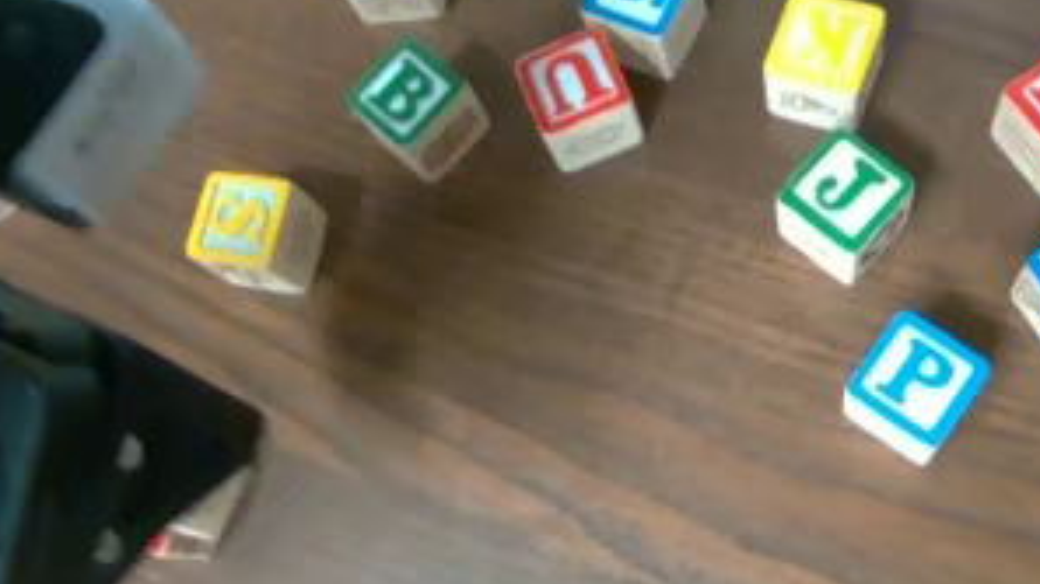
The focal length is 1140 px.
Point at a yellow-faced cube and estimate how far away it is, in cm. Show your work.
Position in the image: (257, 232)
Edges: (198, 216), (320, 247)
Size in the image = sqrt((320 - 198)^2 + (247 - 216)^2) = 126 px
True size: about 3.9 cm
Distance from the camera = focal length * true size / size in the image = 1140 * 3.9 / 126 = 35.3 cm
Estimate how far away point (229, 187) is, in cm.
36.6
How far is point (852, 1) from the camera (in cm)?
34.7
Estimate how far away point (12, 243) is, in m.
0.409
